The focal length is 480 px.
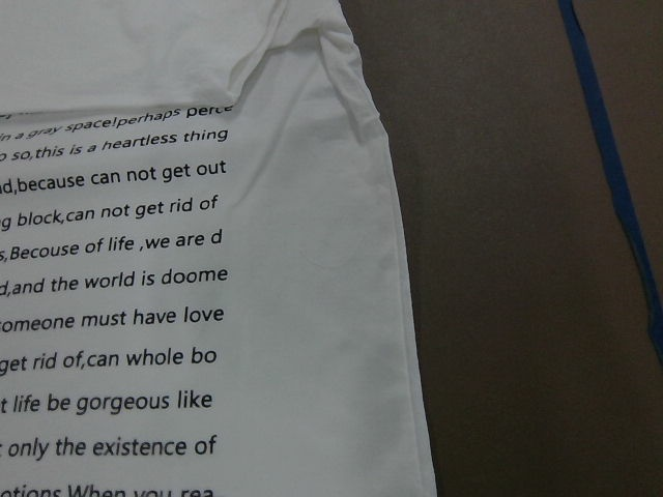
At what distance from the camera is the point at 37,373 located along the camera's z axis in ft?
0.863

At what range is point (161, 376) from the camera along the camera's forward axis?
25.4 cm

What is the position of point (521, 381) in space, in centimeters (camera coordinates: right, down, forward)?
(9.1, 6.5, 23.1)

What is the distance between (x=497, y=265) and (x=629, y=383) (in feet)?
0.264

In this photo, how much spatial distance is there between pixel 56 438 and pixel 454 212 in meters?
0.244

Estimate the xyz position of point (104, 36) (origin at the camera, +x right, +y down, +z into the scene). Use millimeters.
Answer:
(-164, -151, 343)

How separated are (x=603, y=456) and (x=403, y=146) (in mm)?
187

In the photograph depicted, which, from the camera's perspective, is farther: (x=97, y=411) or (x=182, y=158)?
(x=182, y=158)

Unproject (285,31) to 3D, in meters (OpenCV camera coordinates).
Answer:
(-0.032, -0.145, 0.321)

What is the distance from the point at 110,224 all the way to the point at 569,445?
0.900 ft

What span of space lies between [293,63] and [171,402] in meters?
0.218

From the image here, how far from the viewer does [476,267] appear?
0.253 metres

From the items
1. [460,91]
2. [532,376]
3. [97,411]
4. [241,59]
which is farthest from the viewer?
[241,59]

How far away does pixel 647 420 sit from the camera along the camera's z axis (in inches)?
8.58

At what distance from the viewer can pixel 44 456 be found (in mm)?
247

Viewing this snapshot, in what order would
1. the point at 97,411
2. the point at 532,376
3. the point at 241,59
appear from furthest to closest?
the point at 241,59
the point at 97,411
the point at 532,376

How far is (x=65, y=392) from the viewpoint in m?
0.257

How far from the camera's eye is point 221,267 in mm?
271

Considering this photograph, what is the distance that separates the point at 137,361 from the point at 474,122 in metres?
0.234

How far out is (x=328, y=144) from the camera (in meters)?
0.288

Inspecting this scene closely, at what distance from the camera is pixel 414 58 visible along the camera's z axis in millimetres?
305

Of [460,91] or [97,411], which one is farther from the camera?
[460,91]

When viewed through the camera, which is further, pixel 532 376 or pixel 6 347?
pixel 6 347
